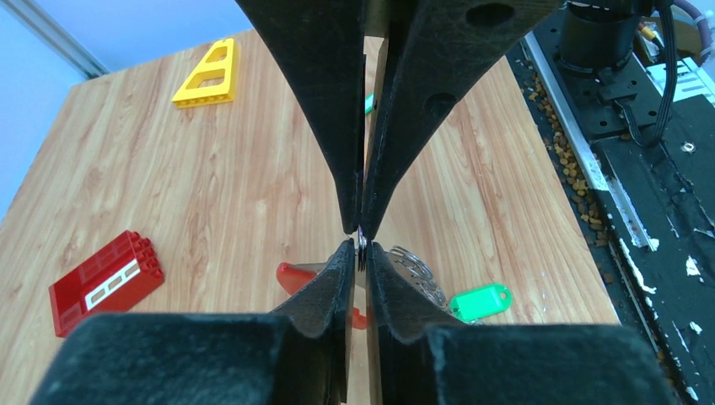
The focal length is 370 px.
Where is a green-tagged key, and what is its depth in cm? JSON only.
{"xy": [485, 301], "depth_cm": 28.2}
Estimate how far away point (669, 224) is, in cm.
28.1
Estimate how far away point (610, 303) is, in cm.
26.5
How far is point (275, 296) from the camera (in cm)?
34.0
